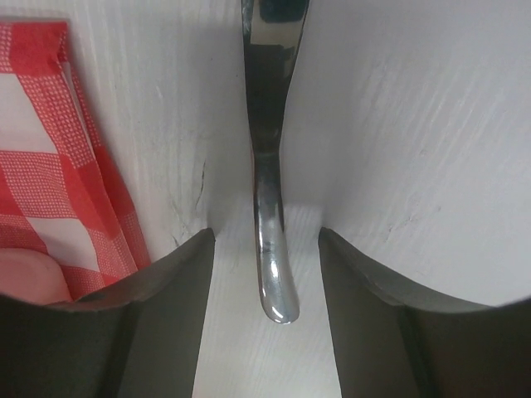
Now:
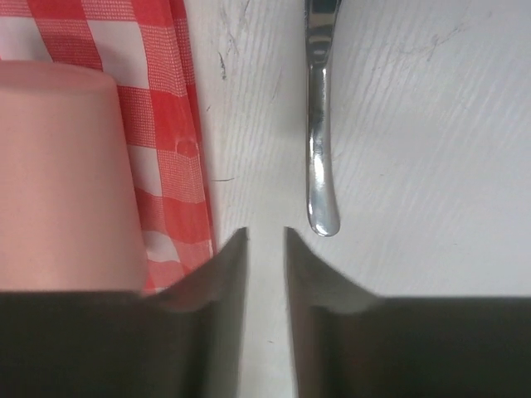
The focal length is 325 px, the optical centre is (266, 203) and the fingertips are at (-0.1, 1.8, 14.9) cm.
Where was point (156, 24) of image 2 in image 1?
[101, 230]
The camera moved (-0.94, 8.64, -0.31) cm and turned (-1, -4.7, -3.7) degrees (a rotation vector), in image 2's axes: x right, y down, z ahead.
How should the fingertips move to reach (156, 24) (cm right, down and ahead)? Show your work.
Match in image 1: (101, 230)
Lens distortion: small
With the camera's turn undone = (101, 230) rotated by (1, 4.7, 3.7) degrees = (132, 214)
Disparity in y = 214 - 24 = 190 px
Pixels from centre = 214 - 203 = 11 px
Depth = (focal length * move down - pixels from centre * move ahead) / disparity = (325 * 8.64 - 11 * (-0.31)) / 190 = (2808 - (-3.41)) / 190 = 2811.41 / 190 = 14.8 cm
Right of the camera ≈ -5.1 cm
Down from the camera ≈ -8.3 cm
From the fingertips = (right, down, depth) - fingertips = (-5.1, -8.3, 14.8) - (-0.1, 1.8, 14.9) = (-5.0, -10.1, -0.1) cm
Between the fingers? no
